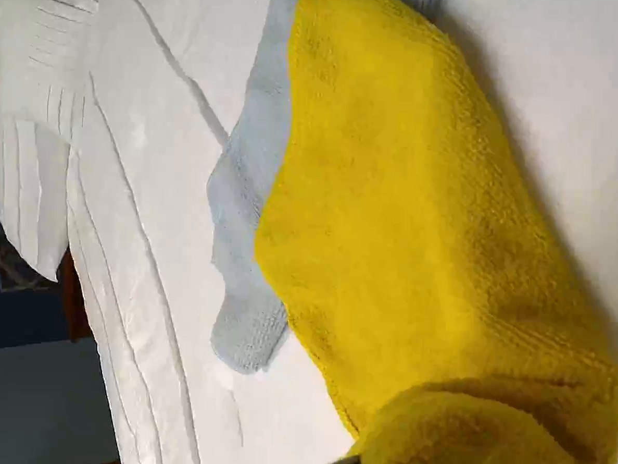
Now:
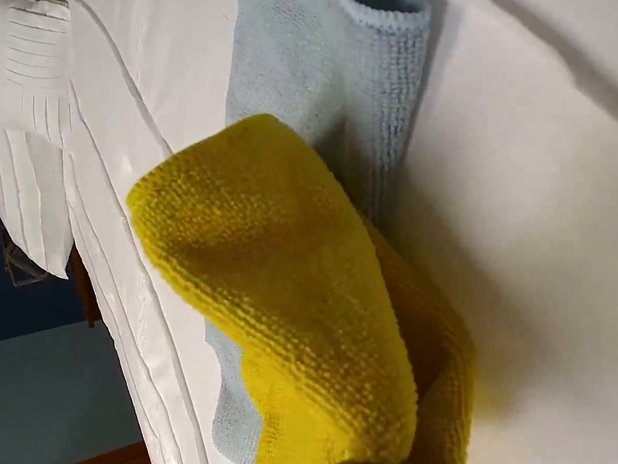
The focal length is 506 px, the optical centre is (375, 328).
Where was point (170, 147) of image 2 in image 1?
[198, 84]
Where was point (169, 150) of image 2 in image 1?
[197, 86]
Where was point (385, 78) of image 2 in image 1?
out of view
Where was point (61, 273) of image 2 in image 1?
[51, 275]
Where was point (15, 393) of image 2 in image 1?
out of view
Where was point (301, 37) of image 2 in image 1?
out of view
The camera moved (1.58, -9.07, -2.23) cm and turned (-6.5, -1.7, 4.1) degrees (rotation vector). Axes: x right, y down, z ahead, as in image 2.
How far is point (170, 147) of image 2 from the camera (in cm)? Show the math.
Same point in image 1: (198, 84)
Lens distortion: too large to triangulate
Estimated depth ≈ 40.7 cm
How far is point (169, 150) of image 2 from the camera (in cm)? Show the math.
Same point in image 1: (197, 86)
Lens distortion: too large to triangulate
Estimated depth ≈ 40.8 cm
